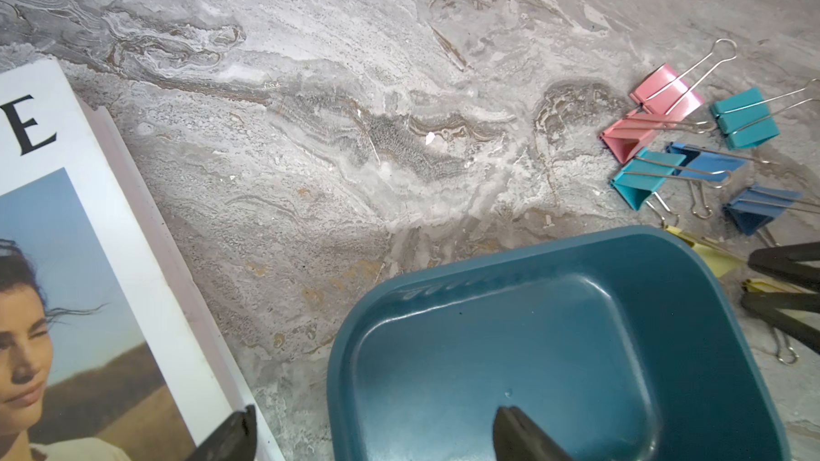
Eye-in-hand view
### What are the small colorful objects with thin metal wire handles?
They are binder clips.

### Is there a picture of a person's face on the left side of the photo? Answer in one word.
Yes

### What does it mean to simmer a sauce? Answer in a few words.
Cook it just below boiling

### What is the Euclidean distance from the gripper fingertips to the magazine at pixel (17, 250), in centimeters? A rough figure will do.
19 centimetres.

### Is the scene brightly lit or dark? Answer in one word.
Bright

